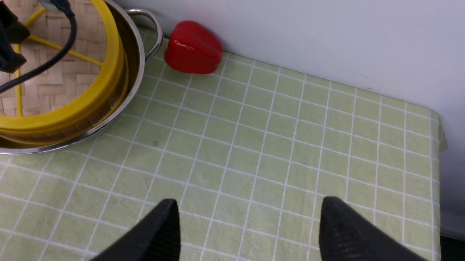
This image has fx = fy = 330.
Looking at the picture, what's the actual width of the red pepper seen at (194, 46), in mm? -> Probably around 87 millimetres.
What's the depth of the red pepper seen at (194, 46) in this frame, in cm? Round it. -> Its depth is about 51 centimetres.
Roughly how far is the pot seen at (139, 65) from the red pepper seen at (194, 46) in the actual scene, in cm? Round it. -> Just about 9 centimetres.
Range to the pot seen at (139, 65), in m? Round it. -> It's about 0.46 metres away.
